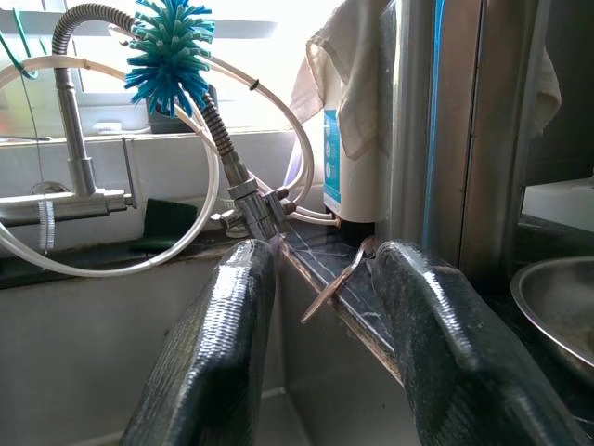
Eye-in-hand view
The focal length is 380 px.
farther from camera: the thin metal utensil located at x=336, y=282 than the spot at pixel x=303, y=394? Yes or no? no
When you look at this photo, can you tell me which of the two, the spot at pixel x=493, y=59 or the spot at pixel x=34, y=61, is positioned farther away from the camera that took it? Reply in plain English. Checking the spot at pixel x=493, y=59 against the spot at pixel x=34, y=61, the farther from the camera turns out to be the spot at pixel x=34, y=61.
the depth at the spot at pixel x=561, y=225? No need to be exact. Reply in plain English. The picture puts the spot at pixel x=561, y=225 at a depth of 464 mm.
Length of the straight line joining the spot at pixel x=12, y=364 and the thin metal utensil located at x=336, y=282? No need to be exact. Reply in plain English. The distance of the spot at pixel x=12, y=364 from the thin metal utensil located at x=336, y=282 is about 374 mm.
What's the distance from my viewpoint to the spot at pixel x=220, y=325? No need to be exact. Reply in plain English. The picture puts the spot at pixel x=220, y=325 at a depth of 61 mm.
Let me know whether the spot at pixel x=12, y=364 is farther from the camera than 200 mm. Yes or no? yes
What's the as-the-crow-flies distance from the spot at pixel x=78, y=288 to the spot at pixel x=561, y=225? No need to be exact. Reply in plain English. The direct distance between the spot at pixel x=78, y=288 and the spot at pixel x=561, y=225 works out to 587 mm.
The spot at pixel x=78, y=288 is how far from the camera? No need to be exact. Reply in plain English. The depth of the spot at pixel x=78, y=288 is 403 mm.
